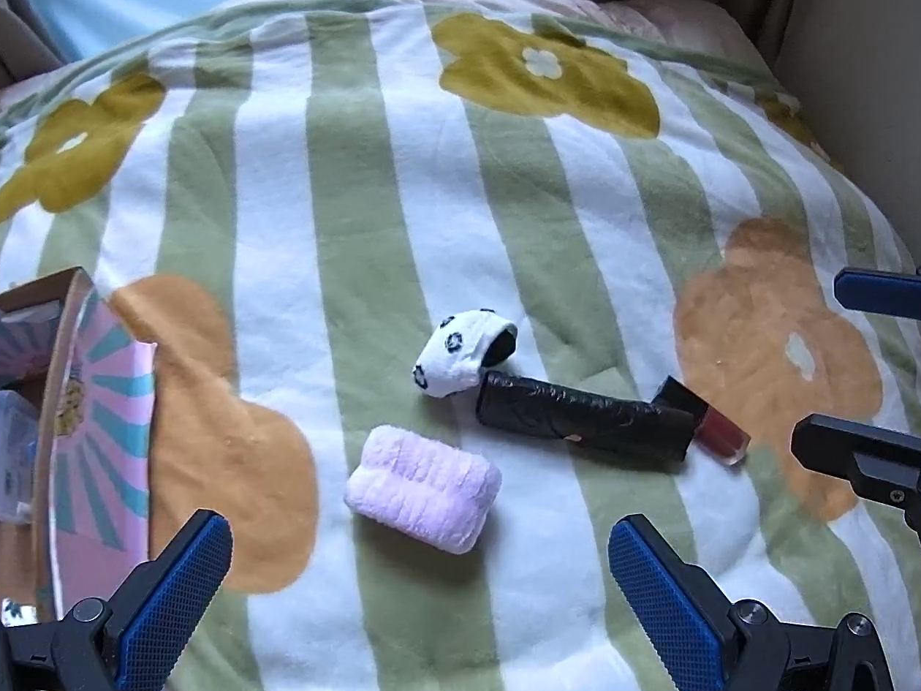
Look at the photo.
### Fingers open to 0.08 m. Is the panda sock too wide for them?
no

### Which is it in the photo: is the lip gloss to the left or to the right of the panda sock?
right

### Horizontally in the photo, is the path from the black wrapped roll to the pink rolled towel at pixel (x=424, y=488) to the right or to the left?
left

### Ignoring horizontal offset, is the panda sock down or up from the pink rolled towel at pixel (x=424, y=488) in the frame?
up

